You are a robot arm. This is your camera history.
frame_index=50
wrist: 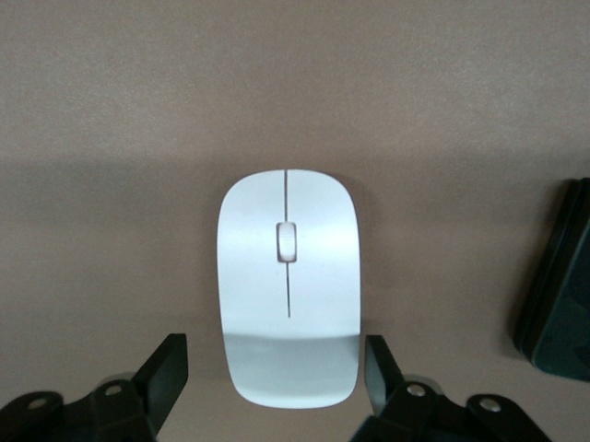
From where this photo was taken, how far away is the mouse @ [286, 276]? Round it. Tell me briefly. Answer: Measured from the camera, the mouse @ [286, 276] is 14 centimetres away.
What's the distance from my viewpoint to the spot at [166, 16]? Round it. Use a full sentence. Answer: The distance from the camera to the spot at [166, 16] comes out to 14 centimetres.
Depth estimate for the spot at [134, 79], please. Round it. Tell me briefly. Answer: The depth of the spot at [134, 79] is 14 centimetres.
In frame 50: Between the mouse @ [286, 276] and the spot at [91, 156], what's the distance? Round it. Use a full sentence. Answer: The real-world distance between the mouse @ [286, 276] and the spot at [91, 156] is approximately 10 centimetres.
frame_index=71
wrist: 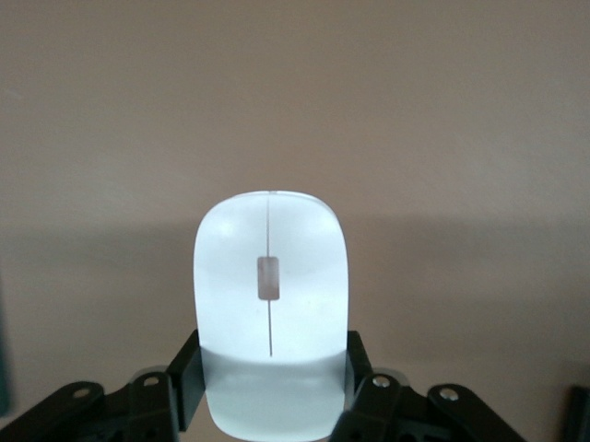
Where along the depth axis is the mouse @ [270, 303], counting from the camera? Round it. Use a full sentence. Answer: The camera sees the mouse @ [270, 303] at a depth of 12 centimetres.
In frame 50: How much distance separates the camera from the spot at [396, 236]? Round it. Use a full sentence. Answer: Looking through the camera, the spot at [396, 236] is about 15 centimetres away.
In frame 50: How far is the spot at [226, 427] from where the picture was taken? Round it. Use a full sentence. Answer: Looking through the camera, the spot at [226, 427] is about 18 centimetres away.
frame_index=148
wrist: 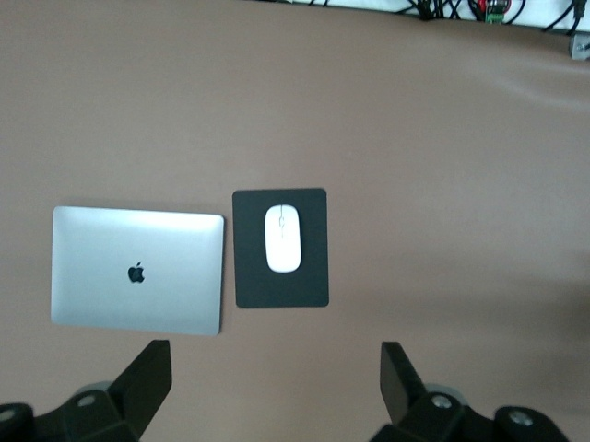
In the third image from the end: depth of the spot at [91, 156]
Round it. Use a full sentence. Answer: The distance from the camera to the spot at [91, 156] is 15 centimetres.
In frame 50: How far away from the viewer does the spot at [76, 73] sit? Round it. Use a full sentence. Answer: The camera is separated from the spot at [76, 73] by 15 centimetres.
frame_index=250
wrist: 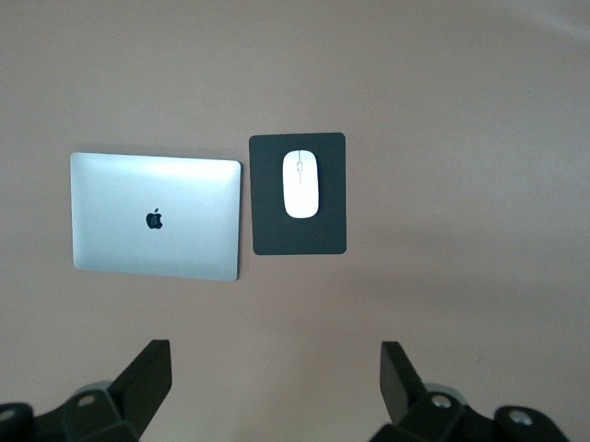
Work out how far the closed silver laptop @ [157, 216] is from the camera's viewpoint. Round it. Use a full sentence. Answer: By my estimate, the closed silver laptop @ [157, 216] is 63 centimetres from the camera.
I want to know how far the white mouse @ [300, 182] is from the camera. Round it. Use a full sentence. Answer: The camera is separated from the white mouse @ [300, 182] by 59 centimetres.
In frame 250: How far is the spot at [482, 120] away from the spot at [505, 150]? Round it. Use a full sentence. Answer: distance from the spot at [482, 120] to the spot at [505, 150] is roughly 6 centimetres
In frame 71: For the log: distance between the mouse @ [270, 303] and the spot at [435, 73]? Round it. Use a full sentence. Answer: A straight line from the mouse @ [270, 303] to the spot at [435, 73] would be 23 centimetres long.
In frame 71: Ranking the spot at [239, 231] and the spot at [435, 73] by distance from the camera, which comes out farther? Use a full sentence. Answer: Out of the spot at [239, 231] and the spot at [435, 73], the one further from the camera is the spot at [435, 73].
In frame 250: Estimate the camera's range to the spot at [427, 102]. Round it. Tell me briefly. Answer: The depth at the spot at [427, 102] is 59 centimetres.
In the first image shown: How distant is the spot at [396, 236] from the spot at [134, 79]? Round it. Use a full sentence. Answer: The direct distance between the spot at [134, 79] and the spot at [396, 236] works out to 13 centimetres.
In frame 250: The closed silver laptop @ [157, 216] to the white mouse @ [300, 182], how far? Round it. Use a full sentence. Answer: Measured point to point, the closed silver laptop @ [157, 216] and the white mouse @ [300, 182] are 26 centimetres apart.
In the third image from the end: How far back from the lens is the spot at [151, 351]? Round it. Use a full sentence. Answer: The distance from the camera to the spot at [151, 351] is 29 centimetres.
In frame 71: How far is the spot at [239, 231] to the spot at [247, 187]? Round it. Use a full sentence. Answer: Taking depth into account, the spot at [239, 231] and the spot at [247, 187] are 16 centimetres apart.
